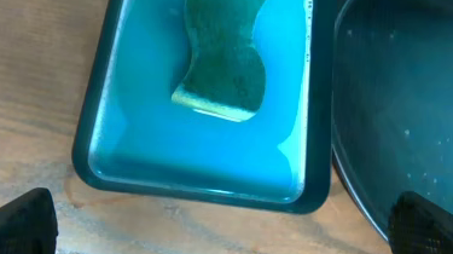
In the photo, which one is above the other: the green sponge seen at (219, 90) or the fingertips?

The green sponge seen at (219, 90).

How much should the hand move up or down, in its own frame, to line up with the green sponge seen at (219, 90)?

Down: 7.3 cm.

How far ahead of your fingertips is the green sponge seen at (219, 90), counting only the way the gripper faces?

About 19.4 cm.

